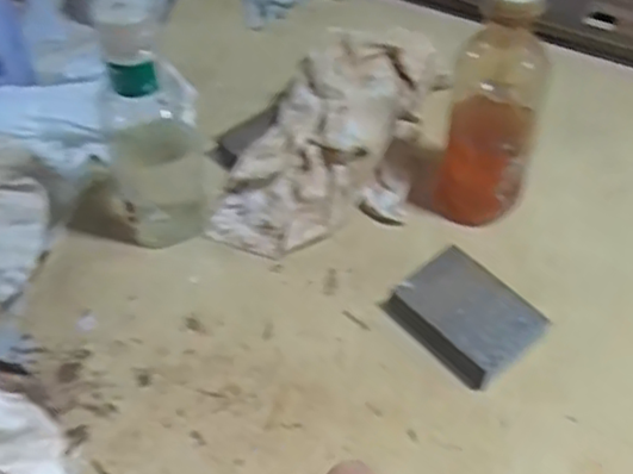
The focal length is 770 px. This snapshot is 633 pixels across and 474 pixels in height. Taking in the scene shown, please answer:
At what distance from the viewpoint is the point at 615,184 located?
2.178 feet

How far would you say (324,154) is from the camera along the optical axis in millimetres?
632

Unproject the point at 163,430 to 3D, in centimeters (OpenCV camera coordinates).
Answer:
(-10.2, 13.0, 52.3)

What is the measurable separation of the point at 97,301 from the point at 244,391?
0.139m

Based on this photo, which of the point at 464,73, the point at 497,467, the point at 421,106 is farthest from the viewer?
the point at 421,106

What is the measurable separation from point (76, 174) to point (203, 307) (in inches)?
7.39

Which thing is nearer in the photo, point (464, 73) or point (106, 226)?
point (464, 73)

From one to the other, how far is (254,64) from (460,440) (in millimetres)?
438

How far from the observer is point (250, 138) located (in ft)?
2.148

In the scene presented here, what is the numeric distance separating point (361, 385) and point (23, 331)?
0.240 meters

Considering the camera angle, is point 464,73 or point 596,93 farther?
point 596,93

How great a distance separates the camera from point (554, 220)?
63.3 cm

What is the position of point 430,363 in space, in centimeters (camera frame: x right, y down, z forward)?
(8.2, 9.2, 55.1)

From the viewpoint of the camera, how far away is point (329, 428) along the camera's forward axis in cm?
51.6

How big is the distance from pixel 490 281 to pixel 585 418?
0.384 ft

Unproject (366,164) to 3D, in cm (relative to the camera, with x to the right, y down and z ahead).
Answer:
(4.1, -5.9, 62.4)

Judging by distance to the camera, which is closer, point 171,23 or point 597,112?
point 597,112

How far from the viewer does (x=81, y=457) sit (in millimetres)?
510

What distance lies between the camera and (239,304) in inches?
23.30

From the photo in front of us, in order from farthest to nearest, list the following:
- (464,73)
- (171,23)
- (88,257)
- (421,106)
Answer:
(171,23)
(421,106)
(88,257)
(464,73)

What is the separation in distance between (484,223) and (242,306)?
209mm

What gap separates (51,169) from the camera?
664mm

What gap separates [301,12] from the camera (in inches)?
32.11
